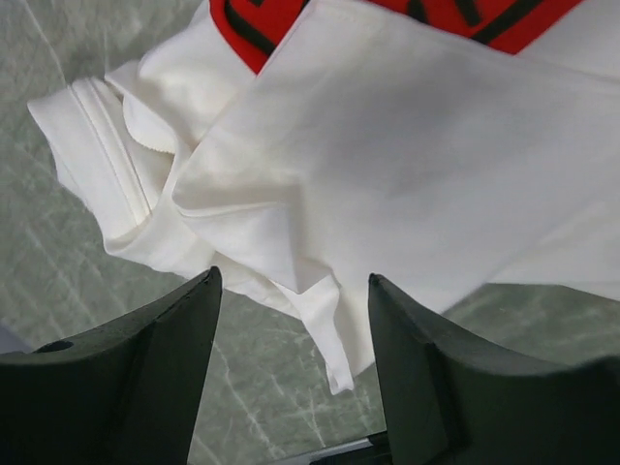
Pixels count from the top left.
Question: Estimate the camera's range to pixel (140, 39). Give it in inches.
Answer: 7.7 inches from the camera.

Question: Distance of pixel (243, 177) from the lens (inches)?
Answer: I'd say 7.2 inches.

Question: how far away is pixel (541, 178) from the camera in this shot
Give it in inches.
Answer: The depth is 7.5 inches.

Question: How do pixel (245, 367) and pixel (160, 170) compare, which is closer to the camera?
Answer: Pixel (160, 170) is nearer the lens.

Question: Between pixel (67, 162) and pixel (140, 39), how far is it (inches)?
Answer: Straight line: 2.9 inches.

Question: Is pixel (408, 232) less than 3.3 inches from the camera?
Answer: no

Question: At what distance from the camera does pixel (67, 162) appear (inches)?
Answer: About 7.2 inches.

